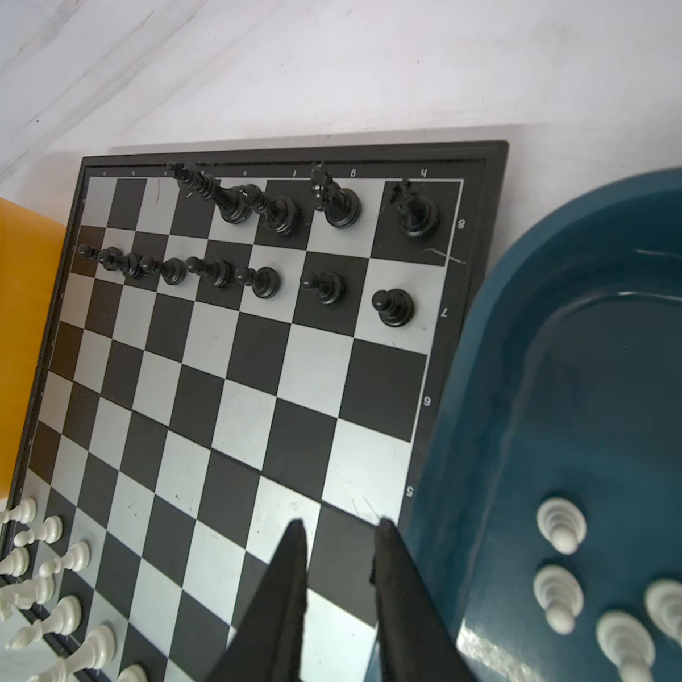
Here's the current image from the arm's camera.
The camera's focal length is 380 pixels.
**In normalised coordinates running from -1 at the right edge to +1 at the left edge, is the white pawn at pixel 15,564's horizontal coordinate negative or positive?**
positive

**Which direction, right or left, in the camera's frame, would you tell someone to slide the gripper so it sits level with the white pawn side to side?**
left

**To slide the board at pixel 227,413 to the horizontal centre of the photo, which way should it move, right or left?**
right

